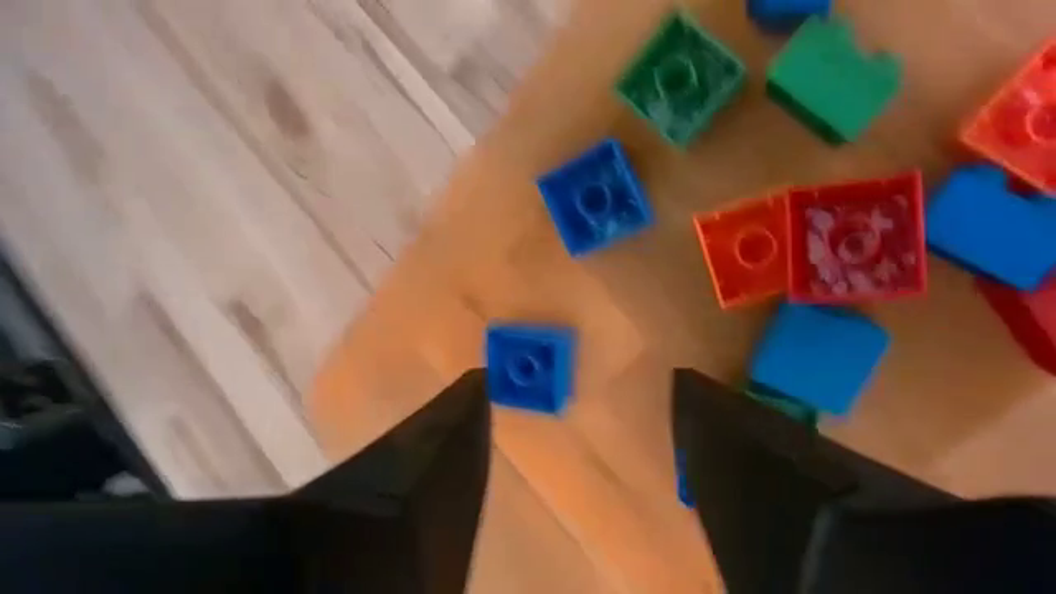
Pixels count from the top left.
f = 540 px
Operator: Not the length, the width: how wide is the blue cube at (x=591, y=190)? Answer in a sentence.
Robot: It's about 0.034 m across.
